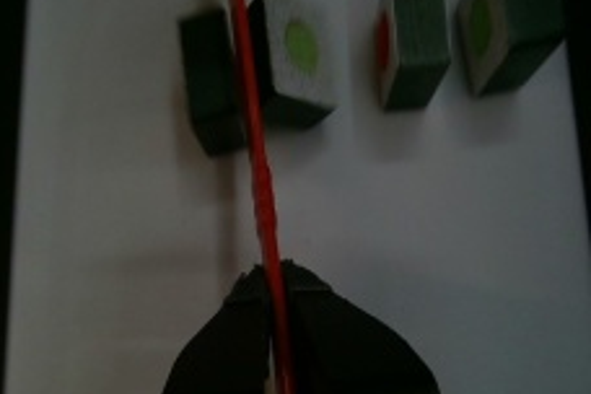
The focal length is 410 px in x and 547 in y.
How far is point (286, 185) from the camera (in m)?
0.185
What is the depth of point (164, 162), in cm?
19.3
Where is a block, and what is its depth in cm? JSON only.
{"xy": [509, 9], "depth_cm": 14.7}
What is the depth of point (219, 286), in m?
0.184
